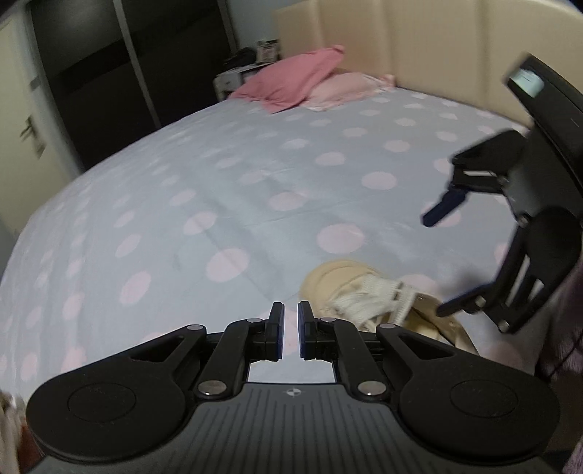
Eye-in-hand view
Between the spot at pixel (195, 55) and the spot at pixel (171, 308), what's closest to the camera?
The spot at pixel (171, 308).
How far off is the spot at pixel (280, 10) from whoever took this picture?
126.9 cm.
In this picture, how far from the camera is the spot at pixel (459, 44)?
67.4 cm.
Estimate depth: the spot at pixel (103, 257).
51.9 cm.
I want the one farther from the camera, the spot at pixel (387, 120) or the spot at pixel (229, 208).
The spot at pixel (387, 120).
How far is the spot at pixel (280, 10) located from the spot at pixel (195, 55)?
104.0 cm.
